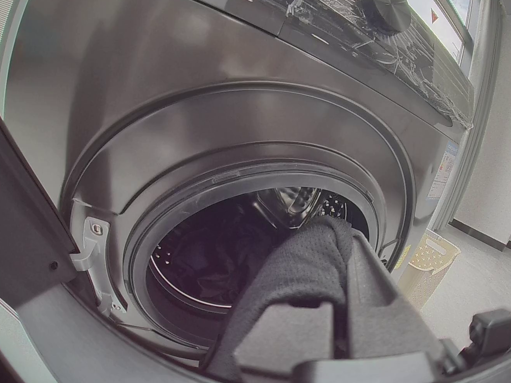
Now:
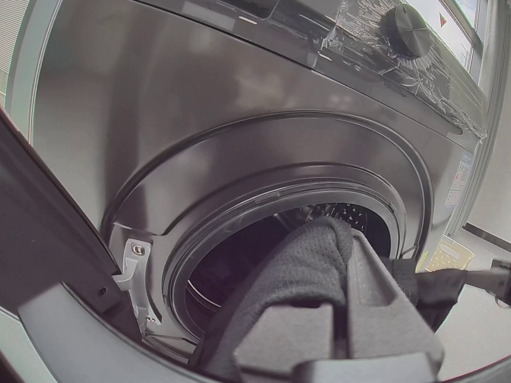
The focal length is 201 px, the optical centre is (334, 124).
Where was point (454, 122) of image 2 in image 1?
[438, 108]
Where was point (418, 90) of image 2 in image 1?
[397, 69]
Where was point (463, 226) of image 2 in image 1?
[449, 222]
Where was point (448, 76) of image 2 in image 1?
[431, 58]
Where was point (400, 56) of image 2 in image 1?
[376, 30]
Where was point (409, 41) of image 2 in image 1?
[386, 15]
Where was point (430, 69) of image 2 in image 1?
[411, 48]
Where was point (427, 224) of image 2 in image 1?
[409, 217]
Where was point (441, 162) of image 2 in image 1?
[423, 150]
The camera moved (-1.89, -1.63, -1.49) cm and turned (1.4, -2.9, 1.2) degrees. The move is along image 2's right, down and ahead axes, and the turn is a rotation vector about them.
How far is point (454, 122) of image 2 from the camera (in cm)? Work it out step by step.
Same point in image 1: (438, 108)
Lens distortion: too large to triangulate
Depth by eye ≈ 27.4 cm
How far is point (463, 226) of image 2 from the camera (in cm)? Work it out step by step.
Same point in image 1: (449, 222)
Lens distortion: too large to triangulate
Depth by eye ≈ 191.0 cm
